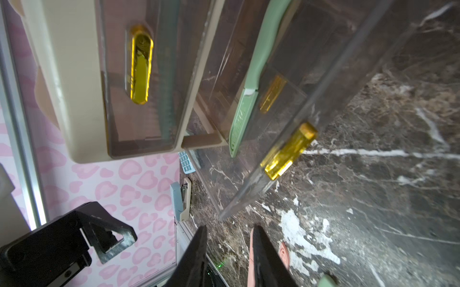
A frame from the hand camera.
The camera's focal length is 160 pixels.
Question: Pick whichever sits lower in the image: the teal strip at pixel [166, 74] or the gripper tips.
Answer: The gripper tips.

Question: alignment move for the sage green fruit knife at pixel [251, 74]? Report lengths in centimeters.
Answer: 2.3 cm right, 7.2 cm up.

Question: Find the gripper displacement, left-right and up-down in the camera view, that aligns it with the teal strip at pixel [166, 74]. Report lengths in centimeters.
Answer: 5.1 cm left, 7.6 cm up.

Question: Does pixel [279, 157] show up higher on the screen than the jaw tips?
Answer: Yes.

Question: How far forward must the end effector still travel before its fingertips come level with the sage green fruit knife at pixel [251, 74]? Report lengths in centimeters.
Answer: 12.5 cm.

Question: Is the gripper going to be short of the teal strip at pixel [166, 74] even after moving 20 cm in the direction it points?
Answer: No.

